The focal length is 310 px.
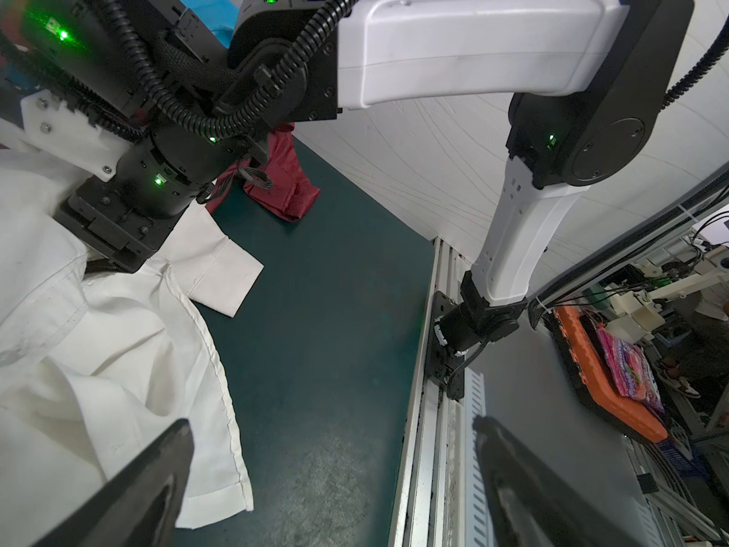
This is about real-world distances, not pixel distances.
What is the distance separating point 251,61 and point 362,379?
35.2 centimetres

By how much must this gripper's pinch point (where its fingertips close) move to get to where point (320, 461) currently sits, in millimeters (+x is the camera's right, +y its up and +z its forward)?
(-37, -134, 224)

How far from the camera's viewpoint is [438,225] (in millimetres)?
784

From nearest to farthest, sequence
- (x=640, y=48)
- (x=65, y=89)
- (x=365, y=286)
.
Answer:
(x=65, y=89) → (x=640, y=48) → (x=365, y=286)

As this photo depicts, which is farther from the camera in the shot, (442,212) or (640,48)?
(442,212)

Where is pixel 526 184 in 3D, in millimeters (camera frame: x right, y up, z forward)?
(155, 82, 314)

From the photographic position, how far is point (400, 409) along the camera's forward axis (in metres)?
0.420

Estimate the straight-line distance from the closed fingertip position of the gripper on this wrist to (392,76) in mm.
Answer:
187

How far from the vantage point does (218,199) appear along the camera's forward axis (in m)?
0.423

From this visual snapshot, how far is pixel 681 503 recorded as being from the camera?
0.682 metres

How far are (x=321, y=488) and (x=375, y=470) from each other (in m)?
0.071

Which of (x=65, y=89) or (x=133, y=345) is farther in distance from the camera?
(x=133, y=345)

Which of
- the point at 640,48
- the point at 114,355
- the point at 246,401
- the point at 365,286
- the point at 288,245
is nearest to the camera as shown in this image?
the point at 640,48

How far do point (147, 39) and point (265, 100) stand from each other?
0.236ft

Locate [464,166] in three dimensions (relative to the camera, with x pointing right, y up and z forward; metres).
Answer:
(0.215, 0.220, 0.692)

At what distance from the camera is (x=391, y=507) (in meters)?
0.337

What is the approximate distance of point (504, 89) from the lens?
213mm

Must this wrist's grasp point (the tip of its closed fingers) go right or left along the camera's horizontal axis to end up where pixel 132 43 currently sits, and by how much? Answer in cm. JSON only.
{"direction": "left", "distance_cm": 11.0}

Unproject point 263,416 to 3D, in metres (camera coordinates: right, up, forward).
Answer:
(-0.105, -0.138, 0.309)

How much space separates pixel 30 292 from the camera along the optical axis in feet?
0.613

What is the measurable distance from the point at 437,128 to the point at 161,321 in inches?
23.99

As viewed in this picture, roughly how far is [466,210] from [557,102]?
1.647ft

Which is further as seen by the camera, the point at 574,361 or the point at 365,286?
the point at 574,361

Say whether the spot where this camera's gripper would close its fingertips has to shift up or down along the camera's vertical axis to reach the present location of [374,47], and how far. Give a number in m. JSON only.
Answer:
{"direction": "up", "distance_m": 0.169}

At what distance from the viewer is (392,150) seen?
70.0cm

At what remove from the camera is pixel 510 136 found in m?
0.313

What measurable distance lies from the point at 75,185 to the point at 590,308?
1.054m
